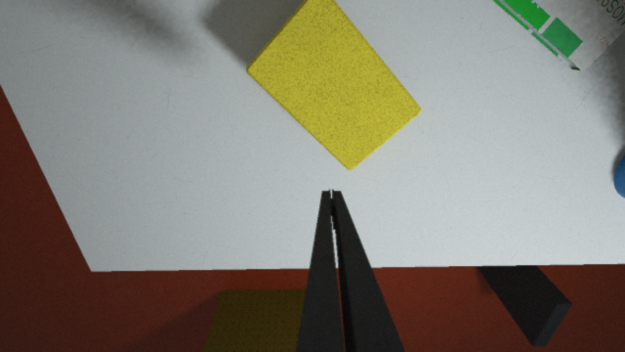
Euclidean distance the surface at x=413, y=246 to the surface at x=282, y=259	15.2cm
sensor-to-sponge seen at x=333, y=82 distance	20.7cm
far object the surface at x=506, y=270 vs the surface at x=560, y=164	the surface at x=506, y=270
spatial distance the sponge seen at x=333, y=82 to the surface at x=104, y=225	28.4cm
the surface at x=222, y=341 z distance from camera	133.1cm
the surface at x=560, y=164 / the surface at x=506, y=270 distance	123.1cm
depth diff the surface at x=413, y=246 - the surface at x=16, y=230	-103.0cm
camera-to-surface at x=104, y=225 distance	31.0cm
